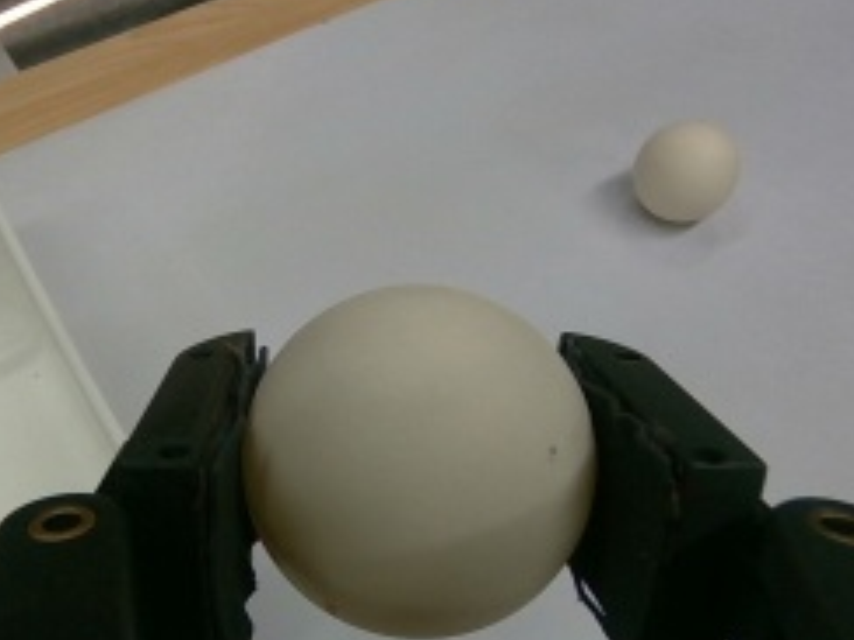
Of the egg near (421,466) and the white ball near (687,152), which sits deeper in the scene?
=> the white ball
Please work out how wide the white ball near (687,152) is.
=> 3.8cm
For the log: distance between the egg near (421,466) and the white ball near (687,152)?
=> 26.9cm
